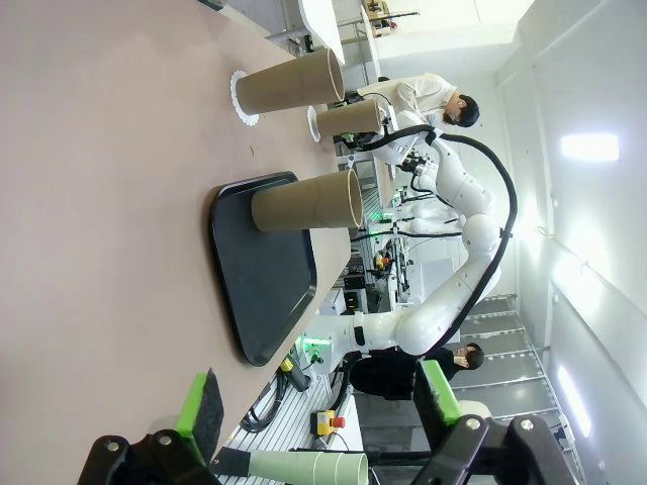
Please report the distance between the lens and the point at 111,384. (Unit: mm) 268 mm
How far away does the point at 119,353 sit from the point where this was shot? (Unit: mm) 284 mm
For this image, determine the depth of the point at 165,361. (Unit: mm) 341 mm
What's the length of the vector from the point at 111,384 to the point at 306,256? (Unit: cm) 52.5 cm
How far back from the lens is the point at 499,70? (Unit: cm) 435.0 cm
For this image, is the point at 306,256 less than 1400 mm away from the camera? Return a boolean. True
